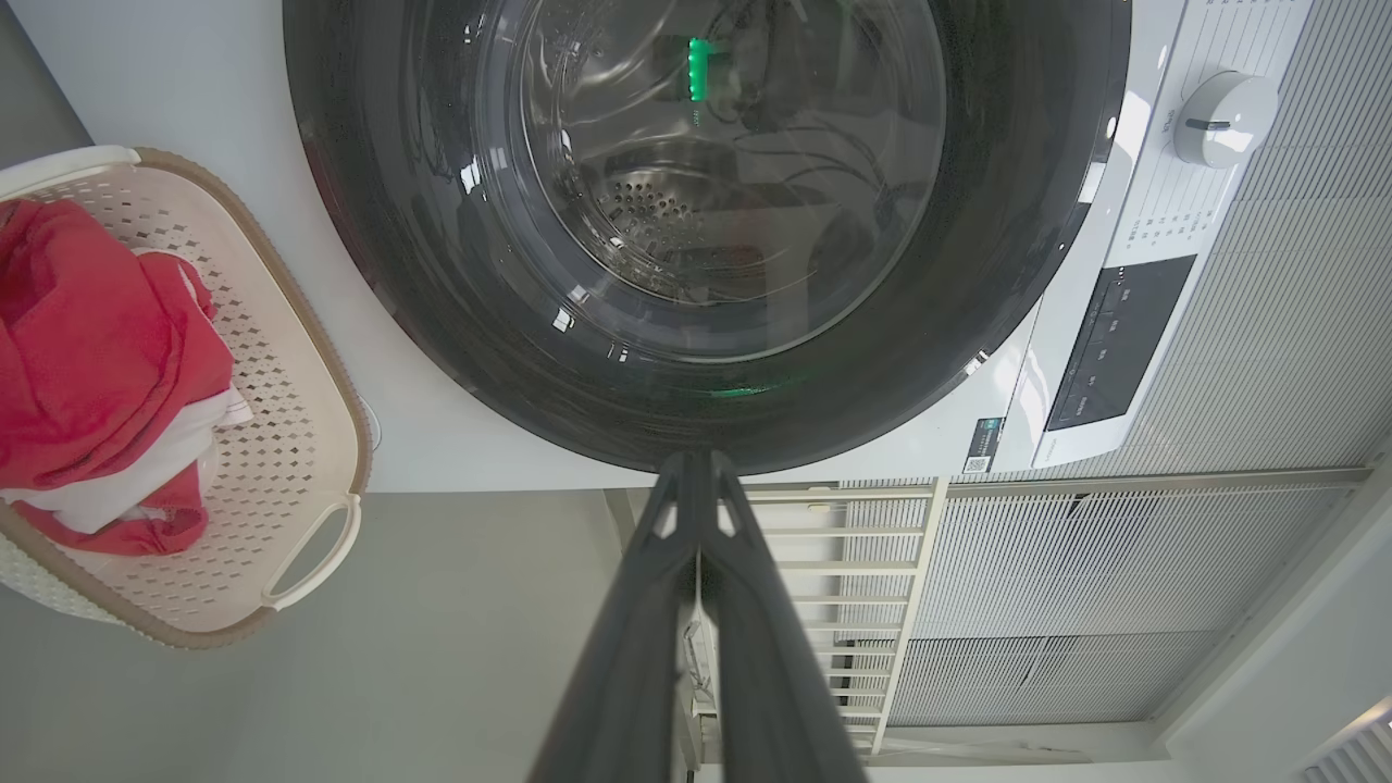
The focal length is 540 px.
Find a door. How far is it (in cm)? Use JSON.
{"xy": [434, 325], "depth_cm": 39.3}
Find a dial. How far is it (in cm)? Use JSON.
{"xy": [1223, 114], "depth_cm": 31.5}
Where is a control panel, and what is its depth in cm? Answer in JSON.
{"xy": [1120, 337], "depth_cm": 42.6}
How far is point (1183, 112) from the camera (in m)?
0.325
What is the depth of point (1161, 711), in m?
2.211
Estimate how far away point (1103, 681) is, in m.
2.133
